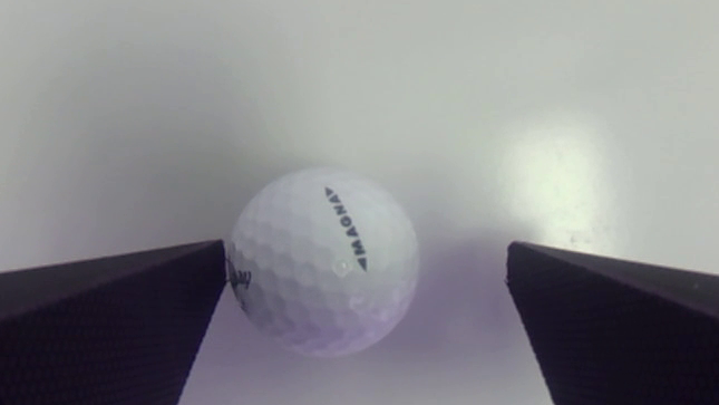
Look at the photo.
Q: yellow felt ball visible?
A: no
Q: How far are the spot at 476,250 and the ball near 323,260 from each other in m?
A: 0.051 metres
